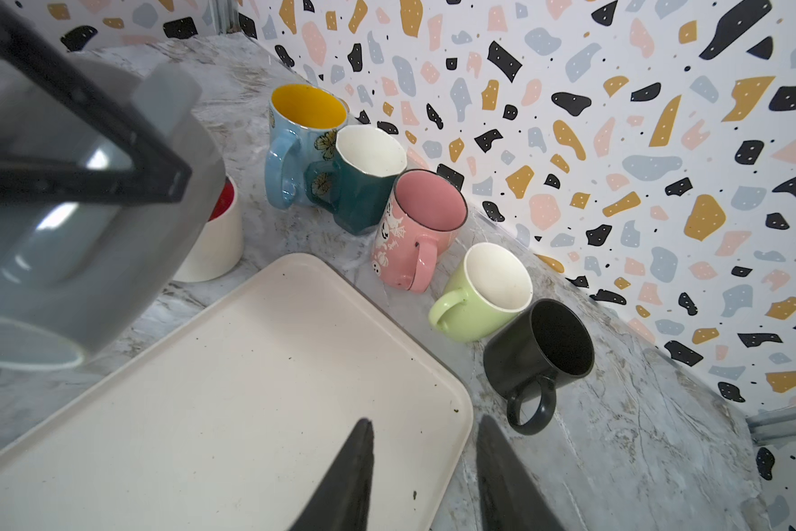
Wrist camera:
Operator: How far vertically does the mug at (x=93, y=253) sit from the gripper's forward line, in the gripper's own frame?
Robot: About 4.2 cm up.
Operator: Is the mug at (x=93, y=253) on the left or right of the gripper as seen in the photo?
Robot: Left for the mug at (x=93, y=253).
Operator: How much approach distance remains between the fingertips and the mug at (x=93, y=253)?
Robot: 3.3 cm in the pointing direction.
